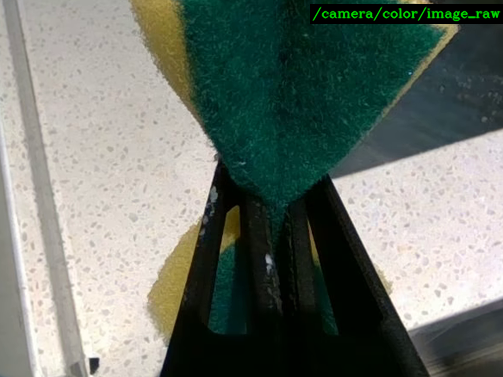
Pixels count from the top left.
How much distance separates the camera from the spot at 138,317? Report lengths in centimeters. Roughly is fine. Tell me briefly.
About 30 centimetres.
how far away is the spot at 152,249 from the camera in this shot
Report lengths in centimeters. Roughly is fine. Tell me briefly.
The spot at 152,249 sits about 32 centimetres away.
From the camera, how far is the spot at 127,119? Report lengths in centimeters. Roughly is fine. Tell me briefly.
That's 36 centimetres.
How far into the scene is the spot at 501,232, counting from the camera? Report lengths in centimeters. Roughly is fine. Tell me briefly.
33 centimetres or so.
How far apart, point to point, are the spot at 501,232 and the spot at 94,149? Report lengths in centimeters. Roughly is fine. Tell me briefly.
Best guess: 25 centimetres.
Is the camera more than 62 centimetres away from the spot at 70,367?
no
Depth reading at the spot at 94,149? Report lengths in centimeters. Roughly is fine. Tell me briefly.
It's 35 centimetres away.
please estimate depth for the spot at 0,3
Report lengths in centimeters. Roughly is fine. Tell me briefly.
37 centimetres from the camera.
